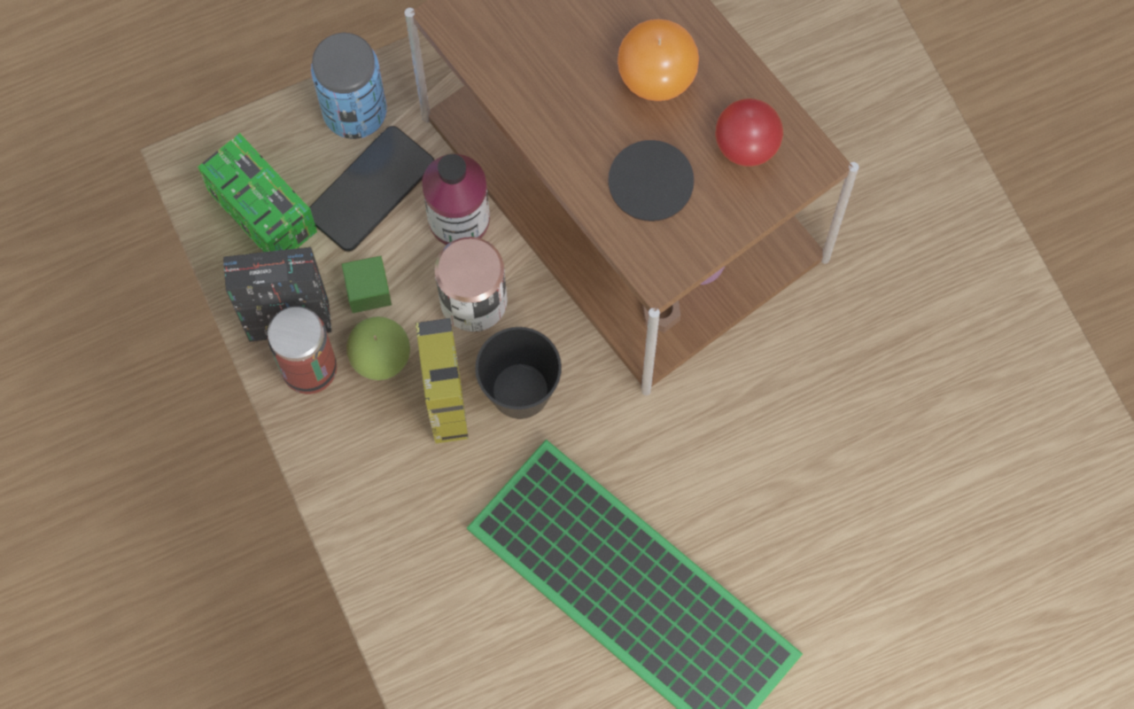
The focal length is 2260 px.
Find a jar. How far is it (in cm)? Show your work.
Position in the image: (302, 350)
Endpoints: (275, 360), (329, 339)
Size in pixels = sqrt((329 - 275)^2 + (360 - 339)^2) = 58 px
Physical size: about 6.0 cm
Depth = focal length * physical size / size in pixels = 2260 * 6.0 / 58 = 233.8 cm
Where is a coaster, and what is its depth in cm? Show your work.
Position in the image: (651, 180)
Endpoints: (608, 180), (694, 180)
Size in pixels = 694 - 608 = 86 px
Physical size: about 8.6 cm
Depth = focal length * physical size / size in pixels = 2260 * 8.6 / 86 = 226.0 cm
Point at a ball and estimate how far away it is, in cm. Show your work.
Position in the image: (749, 132)
Endpoints: (749, 98), (749, 166)
Size in pixels = 166 - 98 = 68 px
Physical size: about 6.6 cm
Depth = focal length * physical size / size in pixels = 2260 * 6.6 / 68 = 219.4 cm
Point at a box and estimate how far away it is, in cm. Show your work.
Position in the image: (274, 287)
Endpoints: (230, 299), (324, 289)
Size in pixels = sqrt((324 - 230)^2 + (299 - 289)^2) = 95 px
Physical size: about 9.8 cm
Depth = focal length * physical size / size in pixels = 2260 * 9.8 / 95 = 233.1 cm
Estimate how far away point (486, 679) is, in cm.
237.9
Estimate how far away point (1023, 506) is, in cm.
243.2
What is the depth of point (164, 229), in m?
3.281
